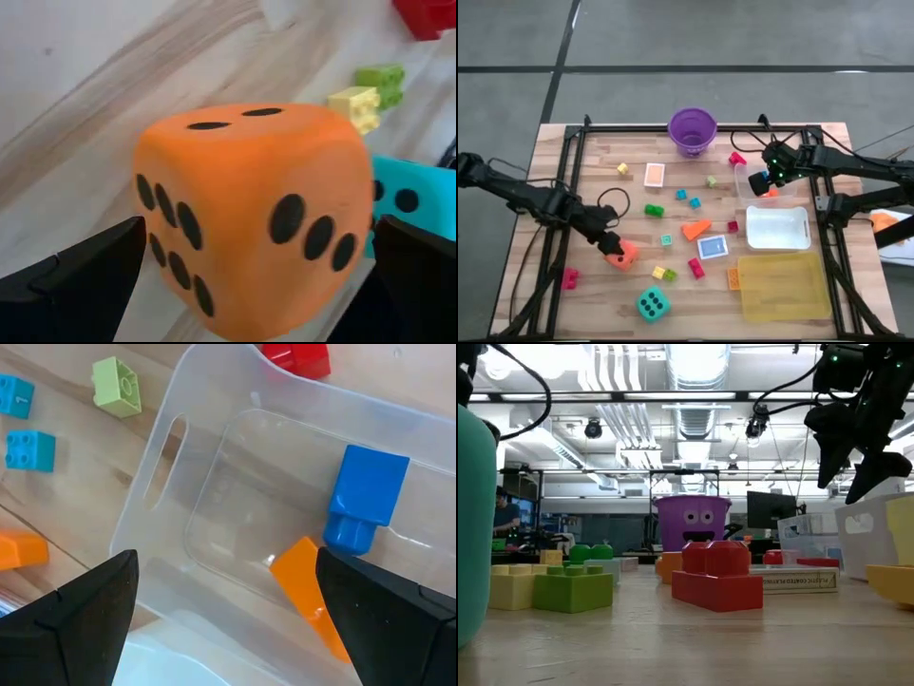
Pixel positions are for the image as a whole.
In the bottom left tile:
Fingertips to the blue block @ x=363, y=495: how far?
About 9.9 centimetres
